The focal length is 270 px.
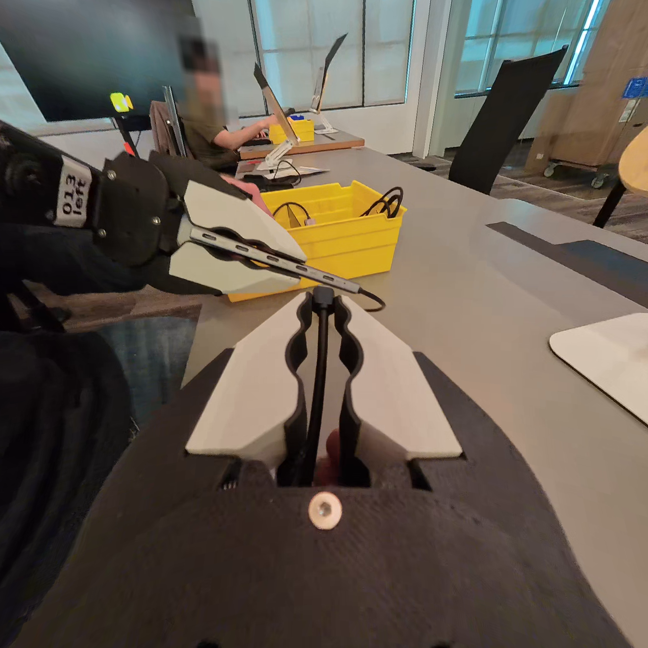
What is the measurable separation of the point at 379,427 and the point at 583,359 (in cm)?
33.8

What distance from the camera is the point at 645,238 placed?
6.362 feet

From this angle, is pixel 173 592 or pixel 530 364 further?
pixel 530 364

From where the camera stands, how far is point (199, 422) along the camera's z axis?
69 mm

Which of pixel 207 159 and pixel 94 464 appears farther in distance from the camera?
pixel 207 159

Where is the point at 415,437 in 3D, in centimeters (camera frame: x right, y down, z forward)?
(2.2, 2.8, 6.7)

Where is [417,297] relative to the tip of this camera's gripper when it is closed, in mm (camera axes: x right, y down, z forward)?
(137, -24, 245)

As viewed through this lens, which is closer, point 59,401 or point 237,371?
point 237,371

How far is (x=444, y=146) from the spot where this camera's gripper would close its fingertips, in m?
5.80

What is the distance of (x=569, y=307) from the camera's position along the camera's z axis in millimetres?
358

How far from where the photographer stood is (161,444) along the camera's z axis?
64 mm

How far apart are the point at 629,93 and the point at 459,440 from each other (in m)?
4.06

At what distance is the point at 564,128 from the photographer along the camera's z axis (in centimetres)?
296.5

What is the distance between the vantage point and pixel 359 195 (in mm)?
527

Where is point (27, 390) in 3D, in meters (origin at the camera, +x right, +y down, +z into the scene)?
(-0.259, 0.058, 0.237)

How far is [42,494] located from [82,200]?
22.5 centimetres

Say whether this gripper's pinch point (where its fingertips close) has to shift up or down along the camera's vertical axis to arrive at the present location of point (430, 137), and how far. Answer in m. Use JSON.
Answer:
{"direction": "up", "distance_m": 3.100}

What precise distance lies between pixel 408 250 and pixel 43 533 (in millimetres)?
571

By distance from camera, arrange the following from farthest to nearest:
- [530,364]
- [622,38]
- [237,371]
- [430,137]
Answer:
[430,137], [622,38], [530,364], [237,371]

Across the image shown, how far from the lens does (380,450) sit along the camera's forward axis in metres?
0.07

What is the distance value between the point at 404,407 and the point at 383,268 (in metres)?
0.40

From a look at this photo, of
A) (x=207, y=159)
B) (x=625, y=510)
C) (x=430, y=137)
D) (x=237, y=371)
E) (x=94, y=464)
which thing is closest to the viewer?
(x=237, y=371)

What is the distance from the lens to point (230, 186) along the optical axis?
7.24 inches

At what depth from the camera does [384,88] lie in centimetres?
430.3

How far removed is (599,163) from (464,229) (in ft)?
11.66

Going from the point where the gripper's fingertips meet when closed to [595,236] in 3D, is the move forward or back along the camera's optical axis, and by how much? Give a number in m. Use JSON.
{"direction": "forward", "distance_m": 0.358}

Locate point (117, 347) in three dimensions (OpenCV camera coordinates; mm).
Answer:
(-271, 31, 357)
